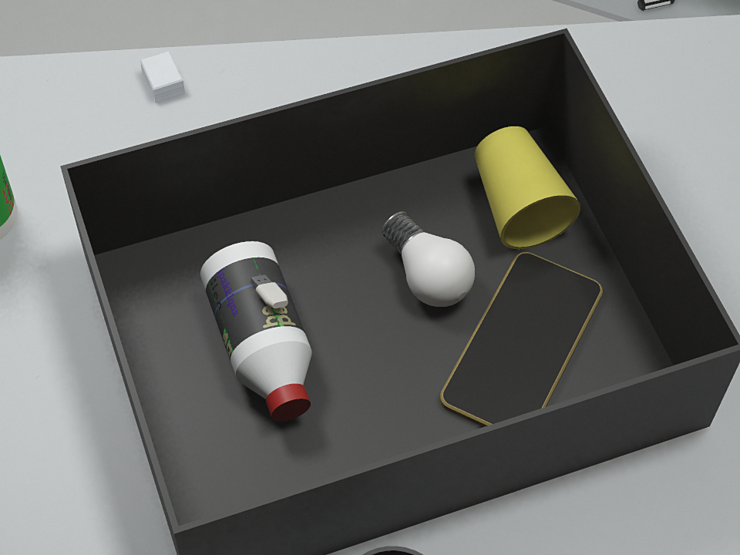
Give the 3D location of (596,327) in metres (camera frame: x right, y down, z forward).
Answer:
(0.174, 0.039, 1.144)

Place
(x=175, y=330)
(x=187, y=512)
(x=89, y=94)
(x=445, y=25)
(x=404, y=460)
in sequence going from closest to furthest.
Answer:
1. (x=404, y=460)
2. (x=187, y=512)
3. (x=175, y=330)
4. (x=89, y=94)
5. (x=445, y=25)

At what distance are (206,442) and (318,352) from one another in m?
0.111

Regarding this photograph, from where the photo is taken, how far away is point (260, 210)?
1198 millimetres

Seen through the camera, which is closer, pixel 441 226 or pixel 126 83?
pixel 441 226

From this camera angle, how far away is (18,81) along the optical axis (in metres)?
1.268

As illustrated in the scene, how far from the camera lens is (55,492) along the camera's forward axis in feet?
3.507

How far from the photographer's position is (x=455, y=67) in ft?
3.724

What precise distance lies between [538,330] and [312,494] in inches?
10.42

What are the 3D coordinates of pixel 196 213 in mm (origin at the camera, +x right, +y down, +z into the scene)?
(-137, -50, 1175)

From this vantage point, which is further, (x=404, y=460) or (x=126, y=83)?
(x=126, y=83)

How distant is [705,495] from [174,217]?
45.6cm

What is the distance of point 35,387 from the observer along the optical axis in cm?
111.4

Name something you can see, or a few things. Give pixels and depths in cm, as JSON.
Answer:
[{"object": "USB stick", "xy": [269, 291], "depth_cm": 107.5}, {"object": "block", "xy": [162, 76], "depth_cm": 124.9}]

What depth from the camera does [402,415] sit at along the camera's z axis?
1.102m

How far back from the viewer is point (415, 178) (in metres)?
1.217

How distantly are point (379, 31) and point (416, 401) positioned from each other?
4.164 ft

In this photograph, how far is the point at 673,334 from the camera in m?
1.111
